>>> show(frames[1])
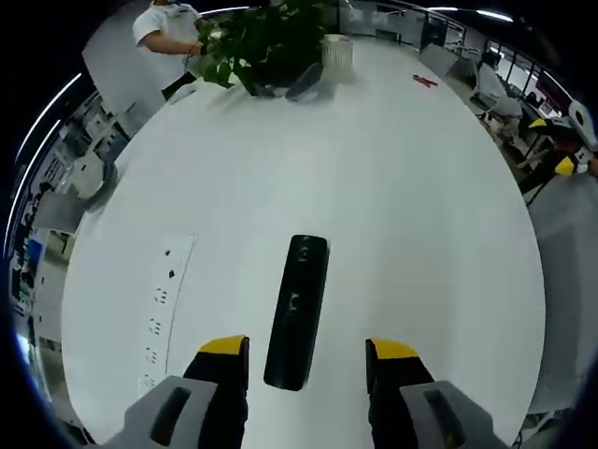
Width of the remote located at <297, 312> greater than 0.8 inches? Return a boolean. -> True
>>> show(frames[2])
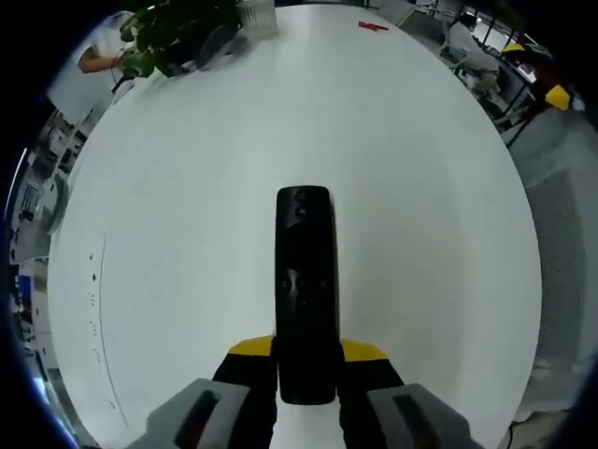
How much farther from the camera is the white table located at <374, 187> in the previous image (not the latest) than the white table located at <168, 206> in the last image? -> 3.2 inches.
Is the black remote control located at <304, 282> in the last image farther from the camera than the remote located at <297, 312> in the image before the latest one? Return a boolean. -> False
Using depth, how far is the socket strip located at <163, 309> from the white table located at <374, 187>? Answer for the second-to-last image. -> ~12.3 inches.
